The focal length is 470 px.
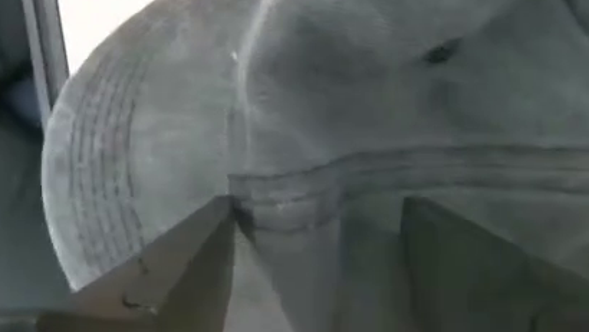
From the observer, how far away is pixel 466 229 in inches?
3.49

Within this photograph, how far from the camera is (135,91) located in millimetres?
128

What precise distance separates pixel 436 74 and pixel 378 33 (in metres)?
0.025

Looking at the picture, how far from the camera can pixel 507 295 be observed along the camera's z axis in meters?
0.069

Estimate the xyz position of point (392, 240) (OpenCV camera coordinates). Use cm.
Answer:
(2.3, 1.8, 11.3)

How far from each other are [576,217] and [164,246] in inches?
3.76

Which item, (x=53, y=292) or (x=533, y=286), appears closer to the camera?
(x=533, y=286)

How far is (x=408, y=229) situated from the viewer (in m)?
0.105

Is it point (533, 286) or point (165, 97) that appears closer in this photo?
point (533, 286)

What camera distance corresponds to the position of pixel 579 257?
0.371 feet

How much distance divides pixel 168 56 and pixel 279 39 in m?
0.045

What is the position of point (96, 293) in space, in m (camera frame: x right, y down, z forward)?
(-0.026, 0.017, 0.061)

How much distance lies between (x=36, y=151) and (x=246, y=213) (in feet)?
1.632

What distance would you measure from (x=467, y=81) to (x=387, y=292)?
5.5 centimetres

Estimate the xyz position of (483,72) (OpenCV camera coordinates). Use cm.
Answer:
(4.6, -2.3, 11.4)

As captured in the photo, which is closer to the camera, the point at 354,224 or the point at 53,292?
the point at 354,224

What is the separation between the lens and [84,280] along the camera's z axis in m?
0.133

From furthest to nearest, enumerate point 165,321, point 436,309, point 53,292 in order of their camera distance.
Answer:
point 53,292 → point 436,309 → point 165,321

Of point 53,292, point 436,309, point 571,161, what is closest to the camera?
point 436,309

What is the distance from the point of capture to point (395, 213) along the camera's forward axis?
4.49 inches

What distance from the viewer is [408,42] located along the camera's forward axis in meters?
0.100

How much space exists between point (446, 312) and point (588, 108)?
63 mm

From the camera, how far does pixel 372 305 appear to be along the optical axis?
0.363 feet
